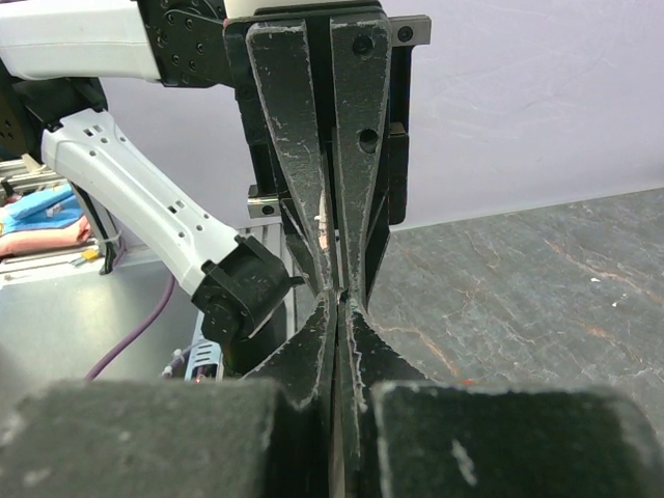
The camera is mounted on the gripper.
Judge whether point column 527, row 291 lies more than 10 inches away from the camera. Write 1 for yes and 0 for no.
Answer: 1
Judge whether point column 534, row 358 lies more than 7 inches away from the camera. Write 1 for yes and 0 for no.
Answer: 1
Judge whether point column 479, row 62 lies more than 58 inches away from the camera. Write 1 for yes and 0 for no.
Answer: 0
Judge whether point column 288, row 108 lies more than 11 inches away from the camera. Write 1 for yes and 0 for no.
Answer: 0
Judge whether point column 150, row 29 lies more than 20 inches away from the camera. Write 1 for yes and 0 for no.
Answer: 0
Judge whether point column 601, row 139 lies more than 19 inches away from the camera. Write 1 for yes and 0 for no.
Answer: 1
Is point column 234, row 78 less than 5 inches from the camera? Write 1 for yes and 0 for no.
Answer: 0
